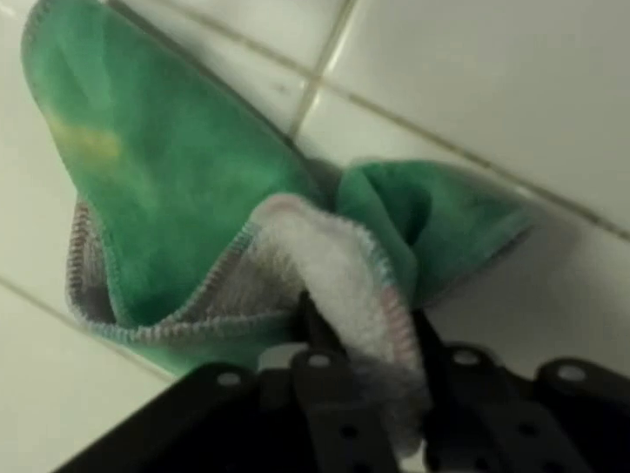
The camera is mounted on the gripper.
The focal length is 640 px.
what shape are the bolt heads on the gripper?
round

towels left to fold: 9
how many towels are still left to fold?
There are 9 towels left to fold.

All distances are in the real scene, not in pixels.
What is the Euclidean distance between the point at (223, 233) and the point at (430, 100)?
0.060 m

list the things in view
cloth, black gripper, tiled surface

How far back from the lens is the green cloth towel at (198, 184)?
Around 0.162 m.

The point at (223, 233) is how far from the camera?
Maybe 0.164 m.

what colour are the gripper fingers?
The gripper fingers are black.

